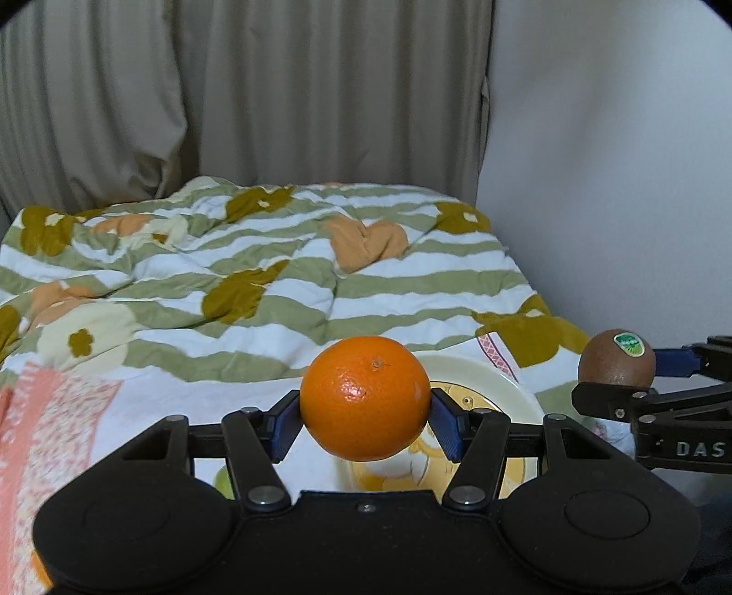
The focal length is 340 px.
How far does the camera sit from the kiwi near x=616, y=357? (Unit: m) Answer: 0.151 m.
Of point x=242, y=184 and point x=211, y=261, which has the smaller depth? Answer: Point x=211, y=261.
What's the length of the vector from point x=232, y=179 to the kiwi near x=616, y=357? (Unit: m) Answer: 1.368 m.
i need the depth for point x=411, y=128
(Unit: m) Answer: 1.204 m.
